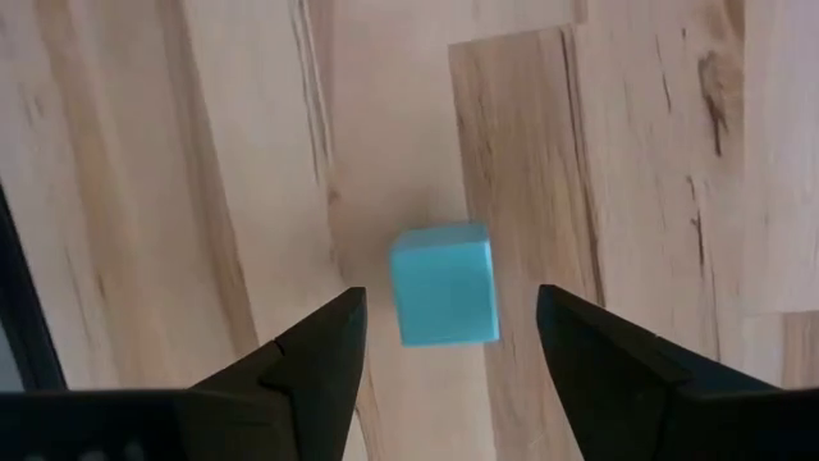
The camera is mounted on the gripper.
### If I wanted my jaws lined up with the cube, how far would I slide sideways? Give it in centimeters. Digits only. Count right as positive.
-0.3

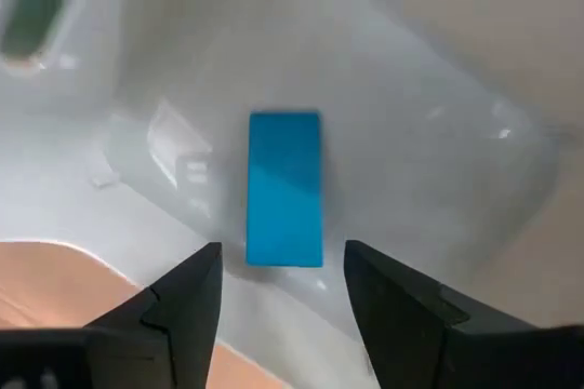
### If I wanted my jaws lined up with the white bin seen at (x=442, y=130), how far would I slide sideways? Give it in centimeters. Digits only. Count right as positive.
6.8

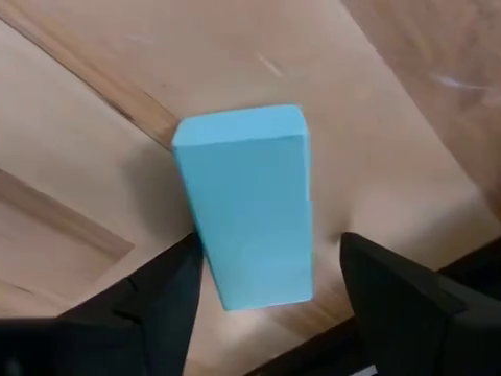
### If I wanted my jaws lined up with the light teal block, how far would I slide sideways? Give it in centimeters. Digits only. Positive means right.
-0.9

